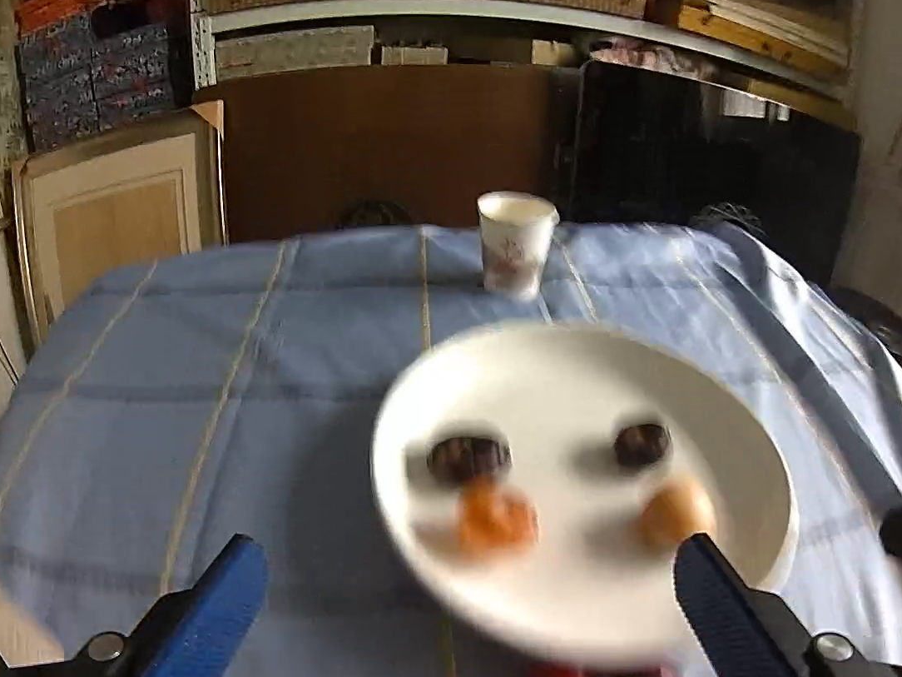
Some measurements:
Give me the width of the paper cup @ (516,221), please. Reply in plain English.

That'd be about 63 mm.

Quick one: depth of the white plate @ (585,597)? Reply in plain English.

About 246 mm from the camera.

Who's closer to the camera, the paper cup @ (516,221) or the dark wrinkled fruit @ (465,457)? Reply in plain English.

The dark wrinkled fruit, it seems.

